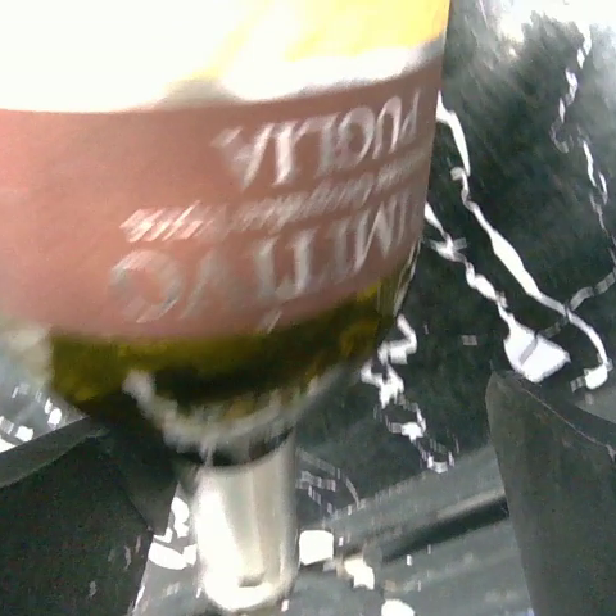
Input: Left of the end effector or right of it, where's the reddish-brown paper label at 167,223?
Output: Left
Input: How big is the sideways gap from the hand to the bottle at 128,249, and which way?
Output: 1.1in to the left
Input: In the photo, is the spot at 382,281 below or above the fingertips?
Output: Above
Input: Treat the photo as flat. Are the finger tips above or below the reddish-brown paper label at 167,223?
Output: Below
